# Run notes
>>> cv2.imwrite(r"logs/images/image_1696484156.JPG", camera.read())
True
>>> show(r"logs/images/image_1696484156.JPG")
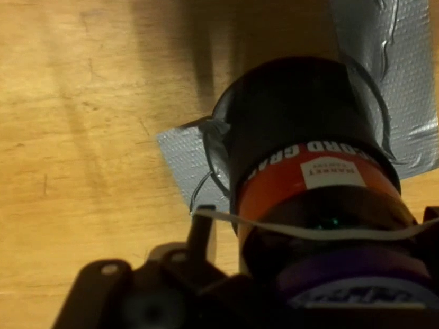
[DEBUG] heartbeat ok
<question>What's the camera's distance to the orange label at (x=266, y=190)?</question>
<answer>5.9 inches</answer>
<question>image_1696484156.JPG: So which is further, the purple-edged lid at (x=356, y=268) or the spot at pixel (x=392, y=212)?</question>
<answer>the spot at pixel (x=392, y=212)</answer>
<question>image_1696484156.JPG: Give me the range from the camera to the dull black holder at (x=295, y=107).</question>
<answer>7.2 inches</answer>
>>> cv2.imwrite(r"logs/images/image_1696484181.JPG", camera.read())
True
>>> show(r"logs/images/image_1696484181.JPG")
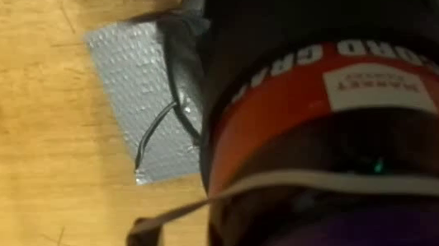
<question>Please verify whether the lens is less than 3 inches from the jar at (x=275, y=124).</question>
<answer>nope</answer>
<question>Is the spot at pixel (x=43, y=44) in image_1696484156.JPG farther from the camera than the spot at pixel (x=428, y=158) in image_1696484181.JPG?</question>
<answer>yep</answer>
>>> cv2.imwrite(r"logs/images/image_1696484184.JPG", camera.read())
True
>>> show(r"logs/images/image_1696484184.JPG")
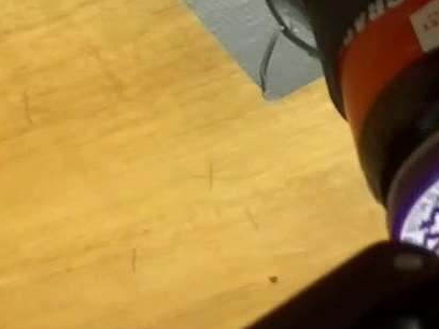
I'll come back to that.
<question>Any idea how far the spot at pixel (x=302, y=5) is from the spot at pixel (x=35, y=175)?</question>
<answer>5.7 inches</answer>
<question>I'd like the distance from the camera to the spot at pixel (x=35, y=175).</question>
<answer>14.6 inches</answer>
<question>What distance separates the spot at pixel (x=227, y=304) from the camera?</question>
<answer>18.2 inches</answer>
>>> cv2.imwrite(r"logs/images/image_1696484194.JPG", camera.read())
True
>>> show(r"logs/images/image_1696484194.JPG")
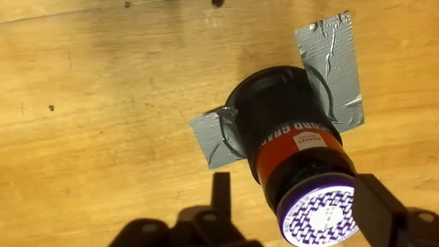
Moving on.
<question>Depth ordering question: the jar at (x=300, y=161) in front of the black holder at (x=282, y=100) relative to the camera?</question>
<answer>yep</answer>
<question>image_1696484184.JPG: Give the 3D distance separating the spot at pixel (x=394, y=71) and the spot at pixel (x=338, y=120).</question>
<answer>6.0 inches</answer>
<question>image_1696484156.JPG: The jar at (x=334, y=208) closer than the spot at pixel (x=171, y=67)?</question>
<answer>yep</answer>
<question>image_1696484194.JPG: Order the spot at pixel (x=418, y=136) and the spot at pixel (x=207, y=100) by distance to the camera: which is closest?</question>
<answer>the spot at pixel (x=207, y=100)</answer>
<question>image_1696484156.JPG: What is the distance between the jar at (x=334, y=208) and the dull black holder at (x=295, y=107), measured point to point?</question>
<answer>2.7 inches</answer>
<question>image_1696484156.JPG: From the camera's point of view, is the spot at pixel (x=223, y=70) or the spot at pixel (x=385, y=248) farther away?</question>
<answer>the spot at pixel (x=223, y=70)</answer>
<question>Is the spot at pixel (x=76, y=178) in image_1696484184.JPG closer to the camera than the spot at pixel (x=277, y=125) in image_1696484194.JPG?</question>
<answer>nope</answer>
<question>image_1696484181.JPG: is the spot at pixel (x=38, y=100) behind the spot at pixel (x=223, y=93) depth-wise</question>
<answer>yep</answer>
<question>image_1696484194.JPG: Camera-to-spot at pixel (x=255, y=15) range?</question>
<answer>12.5 inches</answer>
